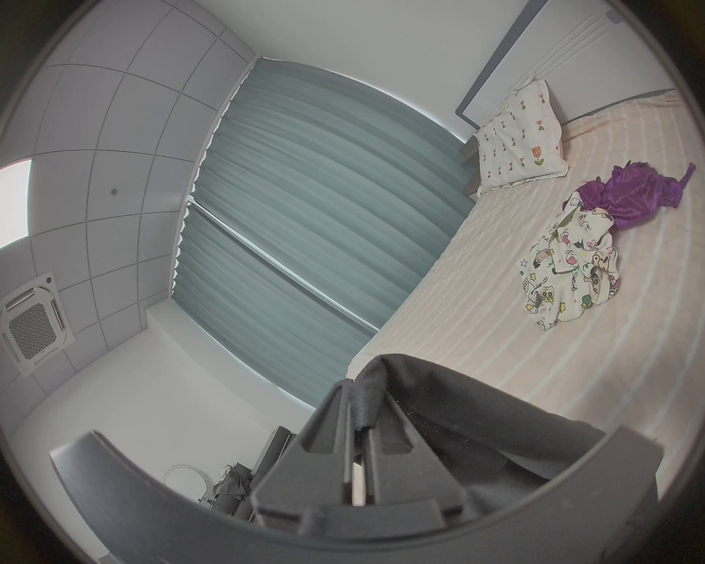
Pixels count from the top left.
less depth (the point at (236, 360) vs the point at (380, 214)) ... The point at (380, 214).
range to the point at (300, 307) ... 1.85 m.
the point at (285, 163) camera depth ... 1.46 m.
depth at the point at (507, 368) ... 0.35 m.
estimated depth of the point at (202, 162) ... 1.55 m.
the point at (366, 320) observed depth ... 1.78 m.
